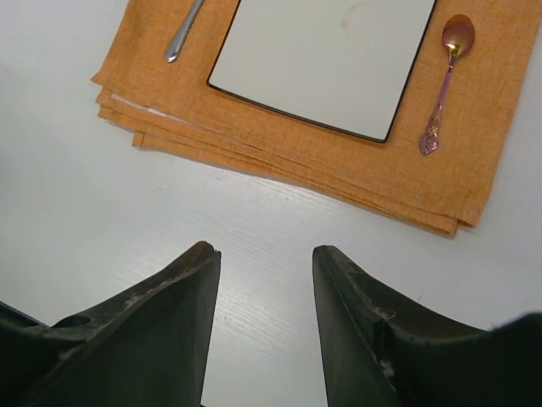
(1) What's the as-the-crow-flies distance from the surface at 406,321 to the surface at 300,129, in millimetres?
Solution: 394
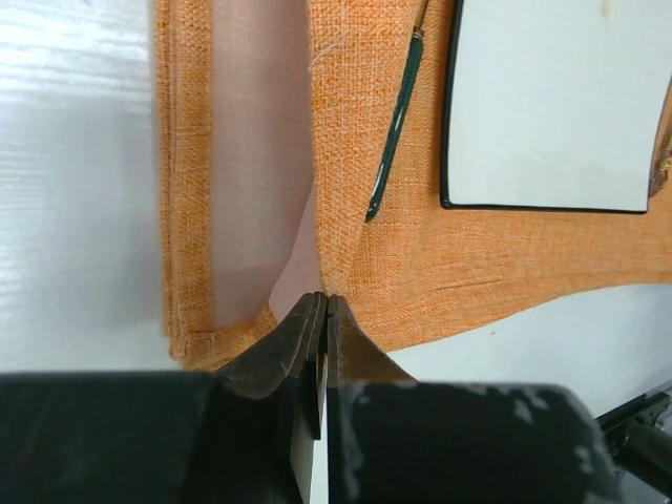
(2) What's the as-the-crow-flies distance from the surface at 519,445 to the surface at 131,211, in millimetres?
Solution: 158
